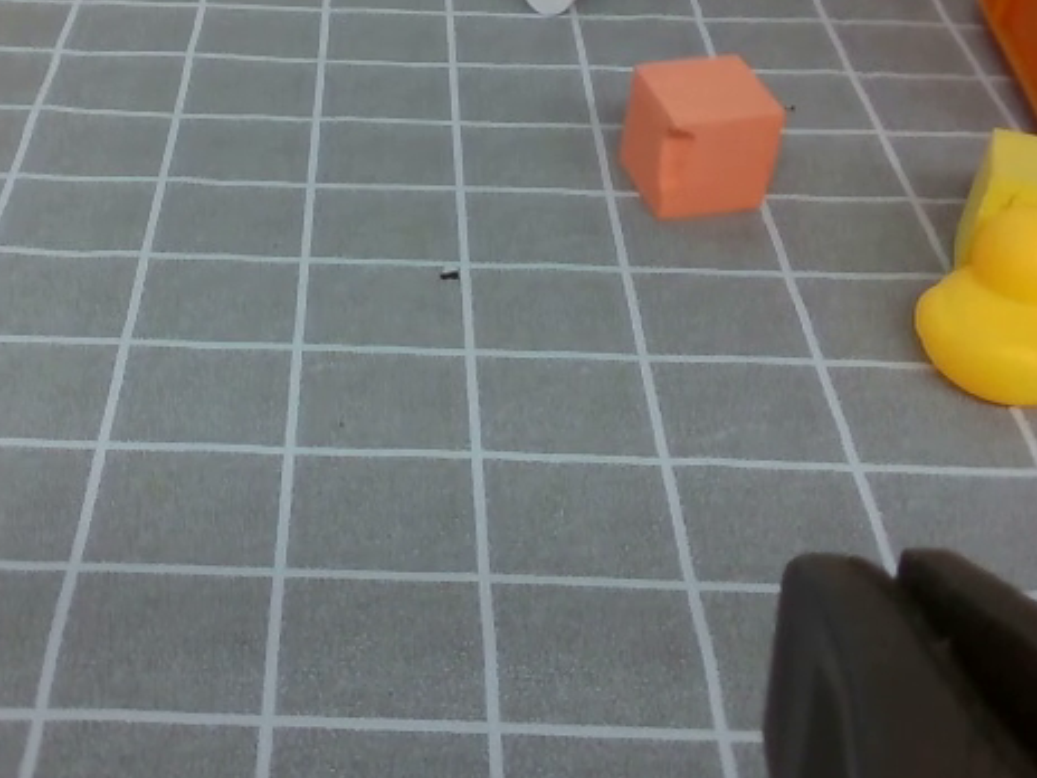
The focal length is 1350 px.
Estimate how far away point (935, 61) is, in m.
0.534
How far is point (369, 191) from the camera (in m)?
0.461
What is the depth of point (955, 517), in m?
0.349
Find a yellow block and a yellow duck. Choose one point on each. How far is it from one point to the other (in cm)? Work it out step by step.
Yellow block: pixel (1024, 168), depth ≈ 40.5 cm
Yellow duck: pixel (995, 325), depth ≈ 37.8 cm
Offset in the image plane ≈ 5.1 cm
Depth offset = 40.5 - 37.8 = 2.7 cm
Distance = sqrt(offset in the image plane^2 + depth offset^2) = sqrt(5.1^2 + 2.7^2) = 5.8 cm
